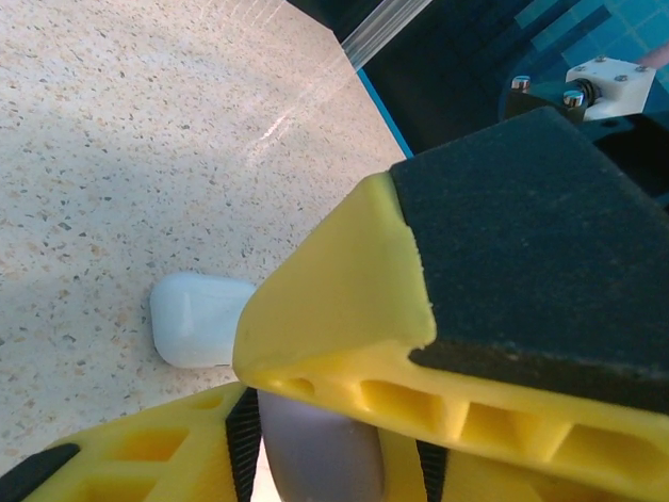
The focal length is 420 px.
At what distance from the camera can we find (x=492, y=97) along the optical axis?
0.606 meters

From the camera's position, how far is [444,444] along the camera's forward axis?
0.056 m

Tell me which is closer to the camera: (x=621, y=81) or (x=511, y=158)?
(x=511, y=158)

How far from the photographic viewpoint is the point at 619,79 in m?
0.126

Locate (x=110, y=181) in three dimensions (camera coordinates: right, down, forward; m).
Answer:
(-0.114, -0.035, 0.210)

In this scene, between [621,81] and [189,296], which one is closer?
[621,81]

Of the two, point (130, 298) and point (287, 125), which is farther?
point (287, 125)

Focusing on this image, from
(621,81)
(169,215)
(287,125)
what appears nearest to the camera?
(621,81)

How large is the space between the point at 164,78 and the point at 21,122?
4.56 inches

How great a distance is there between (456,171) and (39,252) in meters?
0.174

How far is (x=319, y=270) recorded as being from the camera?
6.3 centimetres

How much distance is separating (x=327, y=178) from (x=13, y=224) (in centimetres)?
26.3

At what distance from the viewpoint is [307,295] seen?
61 mm

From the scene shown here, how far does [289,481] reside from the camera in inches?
2.87

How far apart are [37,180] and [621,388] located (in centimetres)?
21.8

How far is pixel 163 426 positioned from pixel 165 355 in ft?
0.386

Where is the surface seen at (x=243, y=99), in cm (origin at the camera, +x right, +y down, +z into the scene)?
(-7.7, -12.8, 35.0)

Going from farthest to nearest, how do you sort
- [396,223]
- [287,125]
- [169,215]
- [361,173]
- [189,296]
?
[361,173] → [287,125] → [169,215] → [189,296] → [396,223]

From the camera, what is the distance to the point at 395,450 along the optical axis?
73 millimetres

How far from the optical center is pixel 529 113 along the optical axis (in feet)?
0.233

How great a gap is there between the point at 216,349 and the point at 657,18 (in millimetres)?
629

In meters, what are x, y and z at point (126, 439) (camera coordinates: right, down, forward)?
(-0.033, 0.030, 0.064)

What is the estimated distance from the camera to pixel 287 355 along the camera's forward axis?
5.8 cm
